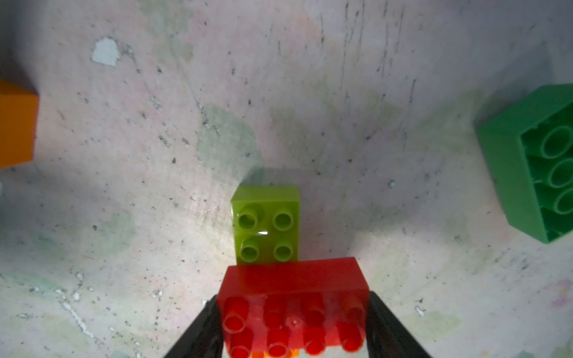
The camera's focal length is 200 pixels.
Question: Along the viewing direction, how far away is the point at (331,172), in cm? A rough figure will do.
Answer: around 10 centimetres

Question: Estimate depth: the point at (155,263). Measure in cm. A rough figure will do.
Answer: around 11 centimetres

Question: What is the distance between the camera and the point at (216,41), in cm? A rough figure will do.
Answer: around 8 centimetres

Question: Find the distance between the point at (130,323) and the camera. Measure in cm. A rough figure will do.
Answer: around 13 centimetres

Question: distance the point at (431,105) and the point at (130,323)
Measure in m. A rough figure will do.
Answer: around 0.20 metres

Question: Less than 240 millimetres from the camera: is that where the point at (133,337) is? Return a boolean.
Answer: true

